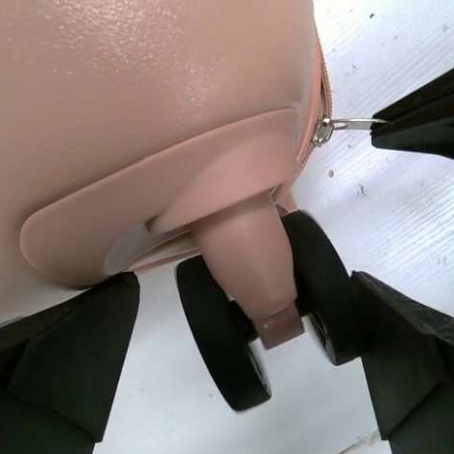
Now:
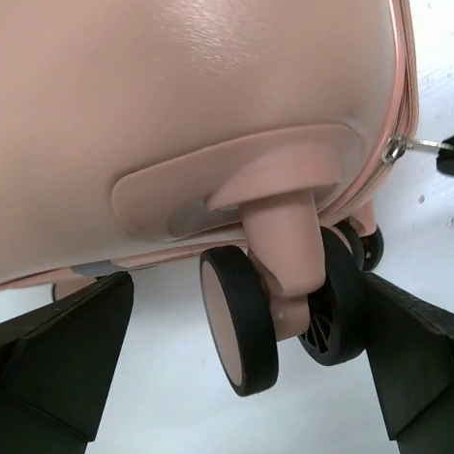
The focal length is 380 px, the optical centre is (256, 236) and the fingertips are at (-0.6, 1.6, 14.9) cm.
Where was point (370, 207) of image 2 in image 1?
[290, 191]
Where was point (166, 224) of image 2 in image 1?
[100, 260]
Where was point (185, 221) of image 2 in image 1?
[122, 251]
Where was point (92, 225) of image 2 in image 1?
out of view
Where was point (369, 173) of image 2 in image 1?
[302, 158]
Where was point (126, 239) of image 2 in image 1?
[47, 288]
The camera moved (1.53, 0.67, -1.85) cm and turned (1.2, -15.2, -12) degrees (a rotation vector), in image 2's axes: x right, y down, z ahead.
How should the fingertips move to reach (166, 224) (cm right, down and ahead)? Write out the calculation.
Same point in image 1: (100, 260)
Lens distortion: small
With the camera's turn undone = (100, 260) rotated by (-1.2, 15.2, 12) degrees = (206, 245)
Shift in x = 206 - 166 = 40 px
Pixels from centre = 206 - 256 = -50 px
Depth = (focal length · move right - pixels from centre · move ahead) / shift = (380 · 1.53 - (-50) · (-1.85)) / 40 = (581.4 - 92.5) / 40 = 488.9 / 40 = 12.2 cm
Right of the camera = (x - centre x) · depth / focal length = (166 - 256) · 12.2 / 380 = -2.9 cm
Down from the camera = (y - centre y) · depth / focal length = (224 - 236) · 12.2 / 380 = -0.4 cm
Offset = (right, down, depth) - fingertips = (-2.9, -0.4, 12.2) - (-0.6, 1.6, 14.9) = (-2.3, -2.0, -2.7) cm
Would the fingertips close on that exact spot? no
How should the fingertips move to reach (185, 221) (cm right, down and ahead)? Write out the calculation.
Same point in image 1: (122, 251)
Lens distortion: small
With the camera's turn undone = (122, 251) rotated by (-1.2, 15.2, 12) degrees = (226, 241)
Shift in x = 226 - 185 = 41 px
Pixels from centre = 226 - 256 = -30 px
Depth = (focal length · move right - pixels from centre · move ahead) / shift = (380 · 1.53 - (-30) · (-1.85)) / 41 = (581.4 - 55.5) / 41 = 525.9 / 41 = 12.8 cm
Right of the camera = (x - centre x) · depth / focal length = (185 - 256) · 12.8 / 380 = -2.4 cm
Down from the camera = (y - centre y) · depth / focal length = (221 - 236) · 12.8 / 380 = -0.5 cm
Offset = (right, down, depth) - fingertips = (-2.4, -0.5, 12.8) - (-0.6, 1.6, 14.9) = (-1.8, -2.1, -2.1) cm
Would the fingertips close on that exact spot? no
